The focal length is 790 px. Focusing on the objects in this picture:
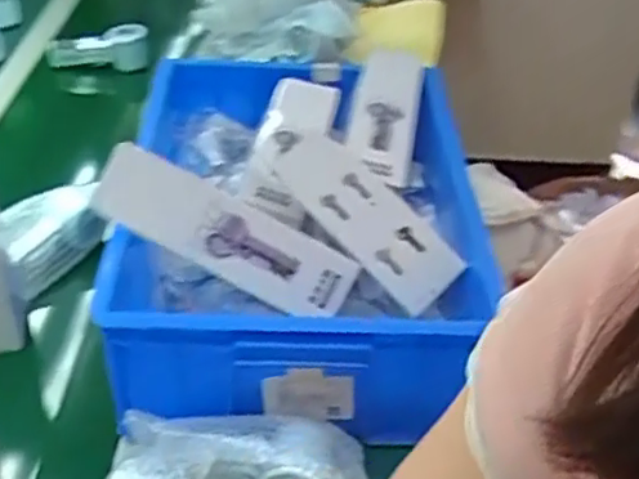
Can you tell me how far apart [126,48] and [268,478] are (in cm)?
82.1

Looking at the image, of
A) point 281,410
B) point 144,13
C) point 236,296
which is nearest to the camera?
point 281,410

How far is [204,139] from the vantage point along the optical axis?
939 mm

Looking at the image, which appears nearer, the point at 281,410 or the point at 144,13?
the point at 281,410

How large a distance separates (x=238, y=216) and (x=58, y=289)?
0.315 m

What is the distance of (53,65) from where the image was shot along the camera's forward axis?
48.22 inches

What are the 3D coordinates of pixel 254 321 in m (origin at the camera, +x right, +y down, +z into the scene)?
(-0.052, 0.065, 0.629)

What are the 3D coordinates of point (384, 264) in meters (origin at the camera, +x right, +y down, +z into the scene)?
(0.059, 0.023, 0.715)

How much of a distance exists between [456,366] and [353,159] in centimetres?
26.9

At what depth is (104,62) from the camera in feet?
4.164

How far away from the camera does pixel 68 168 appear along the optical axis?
4.748 ft

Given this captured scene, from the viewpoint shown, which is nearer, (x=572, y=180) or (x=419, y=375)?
(x=419, y=375)

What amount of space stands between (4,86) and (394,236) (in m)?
0.828

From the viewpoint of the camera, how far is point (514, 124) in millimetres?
1933

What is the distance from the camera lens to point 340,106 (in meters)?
0.935

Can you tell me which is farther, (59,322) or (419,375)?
(59,322)

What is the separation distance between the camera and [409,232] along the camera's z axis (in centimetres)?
72.7

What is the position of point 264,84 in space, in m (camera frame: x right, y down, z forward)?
(-0.070, -0.198, 1.002)

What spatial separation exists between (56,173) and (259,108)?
0.597m

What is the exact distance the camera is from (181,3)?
5.093ft

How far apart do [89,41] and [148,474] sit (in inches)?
32.30

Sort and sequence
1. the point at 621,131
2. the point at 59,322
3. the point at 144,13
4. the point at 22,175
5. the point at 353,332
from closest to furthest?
the point at 353,332, the point at 59,322, the point at 22,175, the point at 144,13, the point at 621,131

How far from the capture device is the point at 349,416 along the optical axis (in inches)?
28.43
